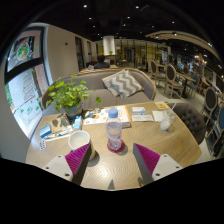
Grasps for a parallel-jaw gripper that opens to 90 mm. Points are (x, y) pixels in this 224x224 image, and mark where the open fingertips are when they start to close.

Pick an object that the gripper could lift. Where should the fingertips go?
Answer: [[102, 117], [125, 119]]

